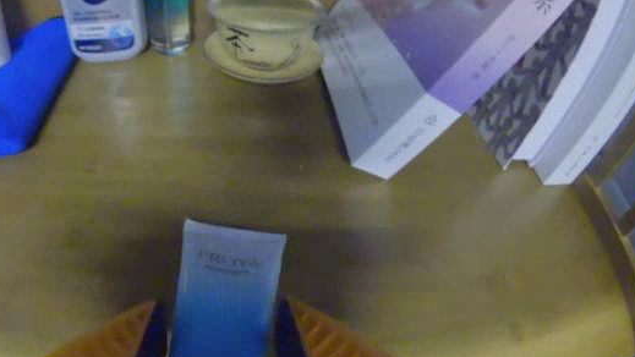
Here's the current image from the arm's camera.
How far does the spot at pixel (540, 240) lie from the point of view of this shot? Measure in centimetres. 23.1 centimetres
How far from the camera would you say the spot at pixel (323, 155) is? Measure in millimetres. 246 millimetres
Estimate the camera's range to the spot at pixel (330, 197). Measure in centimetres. 22.4 centimetres
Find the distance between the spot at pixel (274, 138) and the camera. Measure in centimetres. 24.8 centimetres
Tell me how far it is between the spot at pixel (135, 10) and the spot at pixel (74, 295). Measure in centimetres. 22.3 centimetres
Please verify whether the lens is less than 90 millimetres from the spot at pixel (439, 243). No
